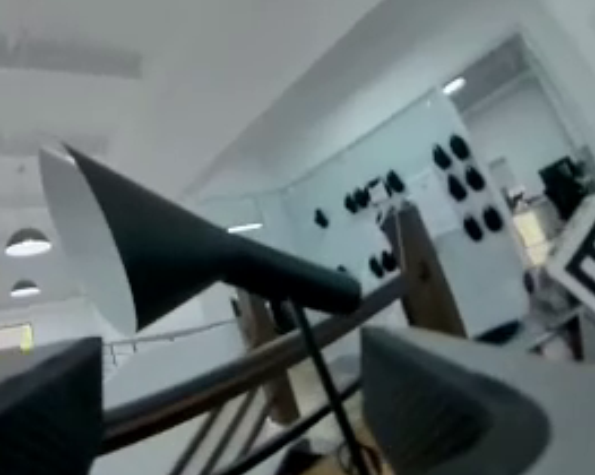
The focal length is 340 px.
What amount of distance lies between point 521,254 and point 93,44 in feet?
13.352

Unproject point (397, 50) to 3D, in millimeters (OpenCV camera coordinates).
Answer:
(1009, -1713, 2953)

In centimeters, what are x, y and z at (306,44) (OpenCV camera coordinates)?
(8.1, -99.7, 161.2)

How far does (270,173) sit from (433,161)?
2.038 metres

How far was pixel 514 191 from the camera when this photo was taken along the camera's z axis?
4921 millimetres

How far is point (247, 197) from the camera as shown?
4170mm

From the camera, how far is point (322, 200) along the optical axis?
13.100 feet

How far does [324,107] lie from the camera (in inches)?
142.60

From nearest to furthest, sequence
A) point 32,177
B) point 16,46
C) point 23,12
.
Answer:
point 23,12
point 16,46
point 32,177

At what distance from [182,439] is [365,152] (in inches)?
116.70

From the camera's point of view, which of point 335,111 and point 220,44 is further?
point 335,111

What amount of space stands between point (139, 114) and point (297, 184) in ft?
6.723

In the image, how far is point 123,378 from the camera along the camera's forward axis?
1.736 m

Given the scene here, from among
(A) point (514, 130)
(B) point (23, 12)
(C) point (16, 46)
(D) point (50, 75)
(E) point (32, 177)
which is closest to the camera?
(B) point (23, 12)

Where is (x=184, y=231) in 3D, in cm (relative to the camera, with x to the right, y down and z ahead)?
(-7.7, -0.2, 22.7)

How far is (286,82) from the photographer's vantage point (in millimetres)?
1755

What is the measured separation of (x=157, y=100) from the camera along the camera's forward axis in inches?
108.24

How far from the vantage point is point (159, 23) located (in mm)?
2401

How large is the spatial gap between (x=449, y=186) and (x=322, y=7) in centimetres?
204.3

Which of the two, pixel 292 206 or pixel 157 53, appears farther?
pixel 292 206

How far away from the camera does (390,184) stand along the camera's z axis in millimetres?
3384

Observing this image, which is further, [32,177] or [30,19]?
[32,177]

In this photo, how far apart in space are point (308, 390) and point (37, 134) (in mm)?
4097
